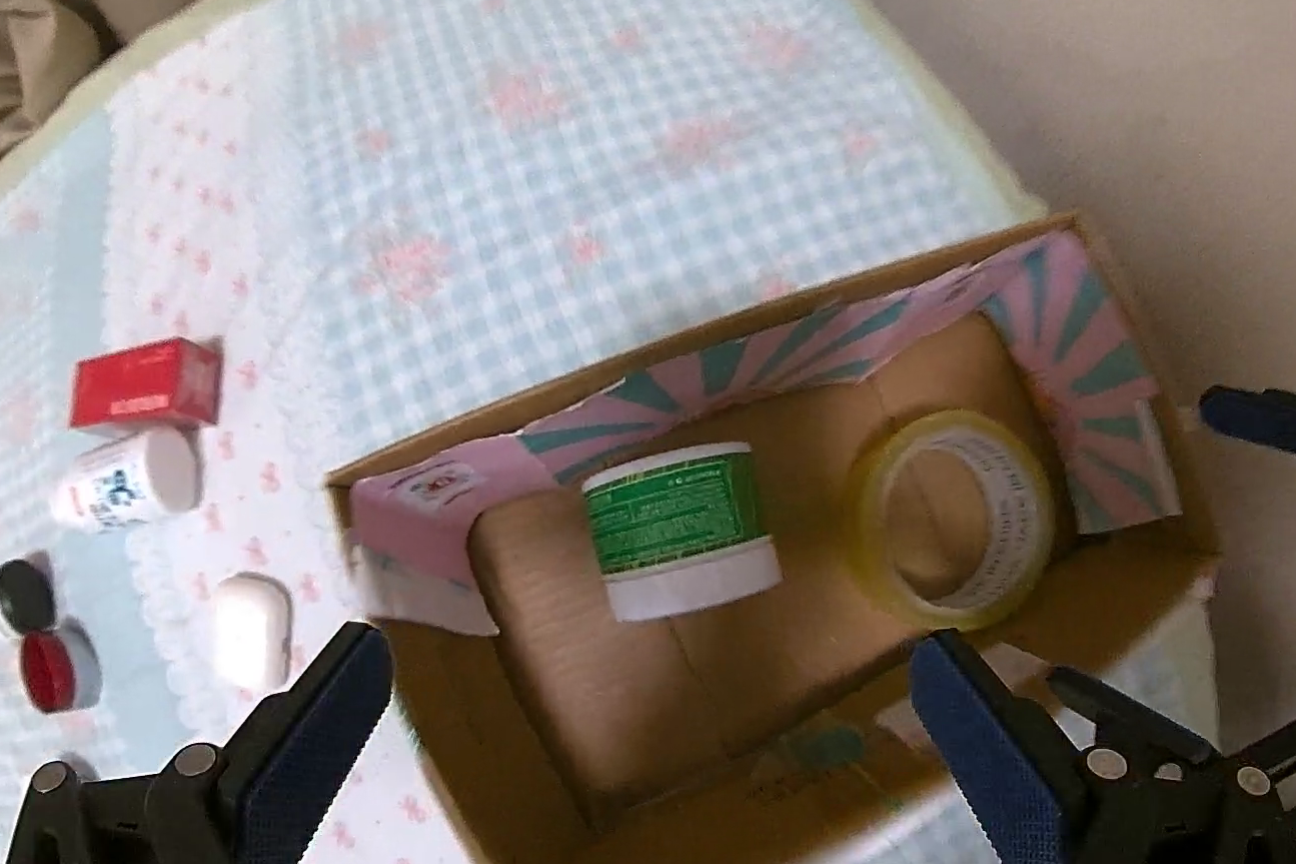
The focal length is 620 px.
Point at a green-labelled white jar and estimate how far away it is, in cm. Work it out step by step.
Location: (680, 530)
Edges: (594, 553), (759, 512)
Size in pixels = √((759 - 594)² + (553 - 512)²) = 170 px
Physical size ≈ 5.2 cm
Depth = focal length × physical size / size in pixels = 620 × 5.2 / 170 = 19.0 cm
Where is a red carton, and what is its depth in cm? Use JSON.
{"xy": [144, 384], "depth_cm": 20.7}
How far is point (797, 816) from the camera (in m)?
0.159
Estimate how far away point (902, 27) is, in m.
0.507
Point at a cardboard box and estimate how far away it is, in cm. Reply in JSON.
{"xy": [865, 805], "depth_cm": 14.6}
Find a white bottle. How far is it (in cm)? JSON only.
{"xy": [129, 485], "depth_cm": 20.7}
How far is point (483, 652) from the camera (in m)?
0.197
